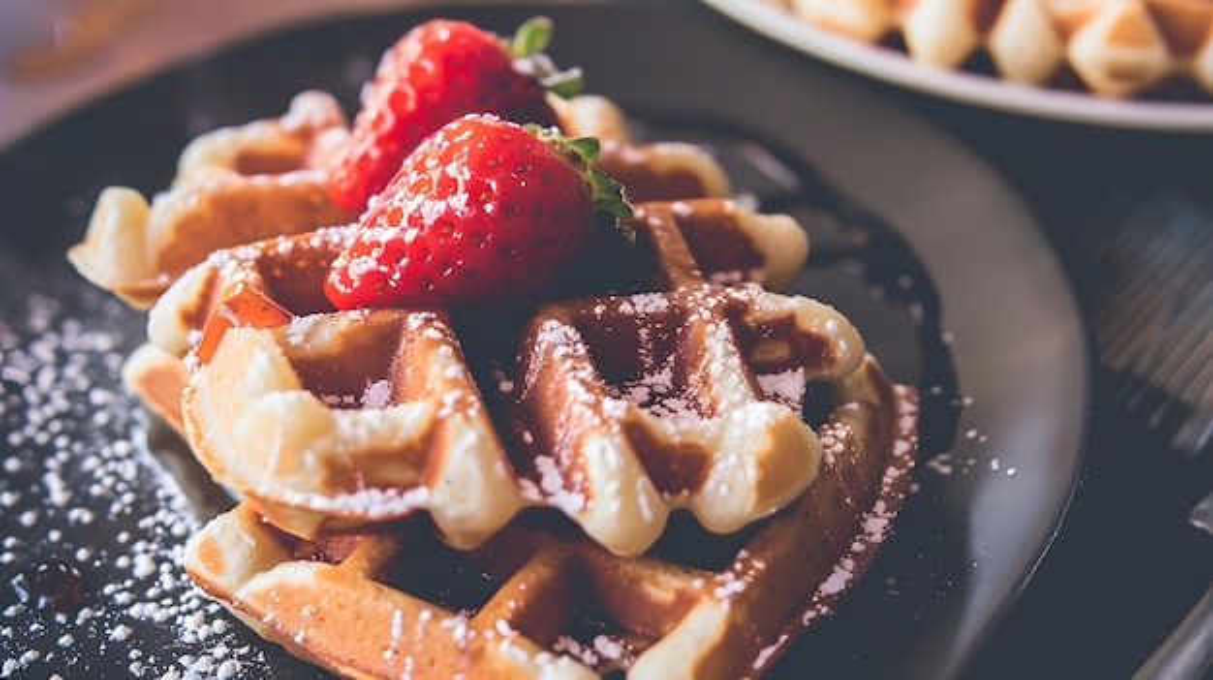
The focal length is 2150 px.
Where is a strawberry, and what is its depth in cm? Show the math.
Position in the image: (477, 219)
Edges: (326, 281), (597, 173)
Apparent size = √((597 − 326)² + (281 − 173)²) = 292 px
Actual size ≈ 4.1 cm
Distance = focal length × actual size / apparent size = 2150 × 4.1 / 292 = 30.2 cm
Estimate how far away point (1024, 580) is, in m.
0.31
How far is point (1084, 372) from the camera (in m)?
0.34
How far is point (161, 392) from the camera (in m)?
0.35
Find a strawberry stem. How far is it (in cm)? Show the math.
Position in the image: (539, 61)
Edges: (518, 28), (570, 95)
Apparent size = √((570 − 518)² + (95 − 28)²) = 85 px
Actual size ≈ 1.4 cm
Distance = focal length × actual size / apparent size = 2150 × 1.4 / 85 = 35.4 cm
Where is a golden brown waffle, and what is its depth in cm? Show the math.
Position in the image: (433, 392)
Edges: (154, 380), (851, 369)
Apparent size = √((851 − 154)² + (380 − 369)²) = 697 px
Actual size ≈ 9.5 cm
Distance = focal length × actual size / apparent size = 2150 × 9.5 / 697 = 29.3 cm
